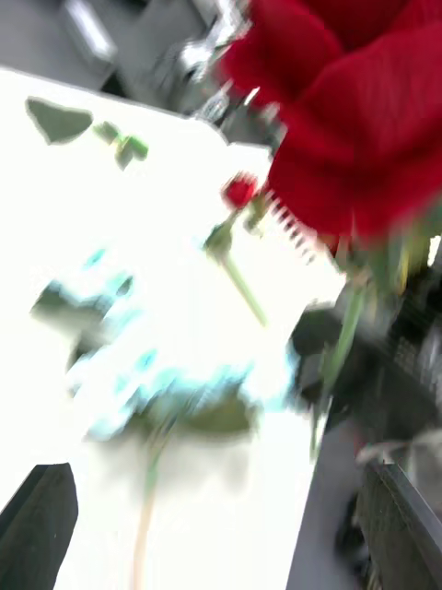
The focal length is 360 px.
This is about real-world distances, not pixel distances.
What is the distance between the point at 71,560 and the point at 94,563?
0.020m

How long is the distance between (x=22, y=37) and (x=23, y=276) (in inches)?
83.48

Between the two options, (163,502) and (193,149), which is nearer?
(163,502)

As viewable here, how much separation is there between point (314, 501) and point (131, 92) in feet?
8.314

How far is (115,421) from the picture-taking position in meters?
0.293

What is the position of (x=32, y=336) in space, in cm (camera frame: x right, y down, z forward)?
(-16.9, 3.8, 32.5)

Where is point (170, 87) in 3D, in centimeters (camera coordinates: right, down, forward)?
(-28.9, -125.0, 215.0)

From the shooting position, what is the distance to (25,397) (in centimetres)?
29.5

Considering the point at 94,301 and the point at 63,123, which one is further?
the point at 63,123

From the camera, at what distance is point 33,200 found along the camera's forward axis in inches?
15.61

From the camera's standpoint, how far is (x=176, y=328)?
491 mm

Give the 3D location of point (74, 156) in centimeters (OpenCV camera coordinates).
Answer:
(-19.6, -18.8, 48.6)

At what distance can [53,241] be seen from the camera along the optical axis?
0.393 metres

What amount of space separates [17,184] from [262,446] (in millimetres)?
460

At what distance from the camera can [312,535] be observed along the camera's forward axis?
1841 millimetres

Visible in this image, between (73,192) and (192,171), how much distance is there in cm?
36.7

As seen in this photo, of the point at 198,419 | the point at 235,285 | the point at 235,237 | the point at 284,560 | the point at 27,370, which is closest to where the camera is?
the point at 27,370

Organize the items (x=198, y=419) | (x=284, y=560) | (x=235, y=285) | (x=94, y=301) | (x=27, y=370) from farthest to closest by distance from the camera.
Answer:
(x=235, y=285), (x=284, y=560), (x=198, y=419), (x=94, y=301), (x=27, y=370)

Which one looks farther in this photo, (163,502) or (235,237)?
(235,237)

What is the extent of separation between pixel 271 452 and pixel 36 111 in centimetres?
56.7

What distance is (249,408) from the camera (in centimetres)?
40.3

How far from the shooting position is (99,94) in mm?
2157

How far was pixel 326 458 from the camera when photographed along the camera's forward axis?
2.306 meters
